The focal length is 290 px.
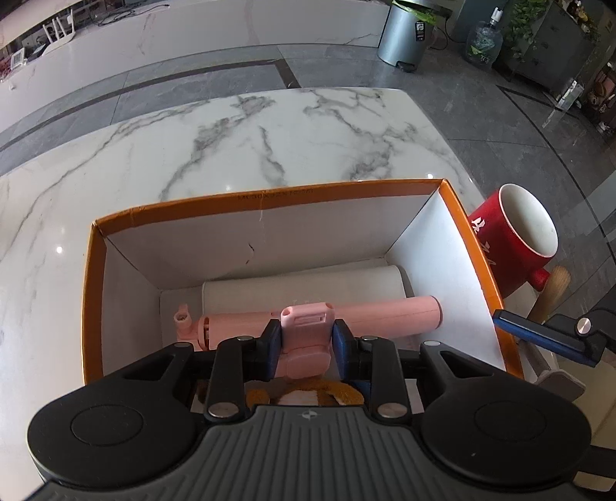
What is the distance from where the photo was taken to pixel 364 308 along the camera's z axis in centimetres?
18.7

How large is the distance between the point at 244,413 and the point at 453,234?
17.1 centimetres

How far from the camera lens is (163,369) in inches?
3.08

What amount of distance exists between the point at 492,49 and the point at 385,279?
8.047 ft

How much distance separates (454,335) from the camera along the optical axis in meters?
0.181

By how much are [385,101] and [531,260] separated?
1.136ft

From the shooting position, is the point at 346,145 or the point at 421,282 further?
the point at 346,145

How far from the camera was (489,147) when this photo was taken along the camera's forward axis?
1113mm

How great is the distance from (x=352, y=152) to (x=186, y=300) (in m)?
0.261

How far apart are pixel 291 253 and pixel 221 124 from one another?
23.4 cm

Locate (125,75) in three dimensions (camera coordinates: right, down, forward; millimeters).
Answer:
(-988, -992, 1080)

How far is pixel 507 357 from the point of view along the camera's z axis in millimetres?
129

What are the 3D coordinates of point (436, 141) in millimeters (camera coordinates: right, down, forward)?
(199, -181, 386)

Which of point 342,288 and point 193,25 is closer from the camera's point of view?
point 342,288

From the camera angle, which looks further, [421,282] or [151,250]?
[421,282]

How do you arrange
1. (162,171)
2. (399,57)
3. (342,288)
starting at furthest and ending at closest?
(399,57) > (162,171) > (342,288)

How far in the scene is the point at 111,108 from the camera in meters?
0.960

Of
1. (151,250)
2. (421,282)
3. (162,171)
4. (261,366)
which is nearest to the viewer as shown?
(261,366)

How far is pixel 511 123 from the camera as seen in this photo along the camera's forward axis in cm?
130.5

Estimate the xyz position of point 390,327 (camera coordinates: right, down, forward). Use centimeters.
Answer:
(5.6, 4.7, 18.5)

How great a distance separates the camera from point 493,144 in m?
1.137

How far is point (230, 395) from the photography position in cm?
6.6

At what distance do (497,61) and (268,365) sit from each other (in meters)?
2.860
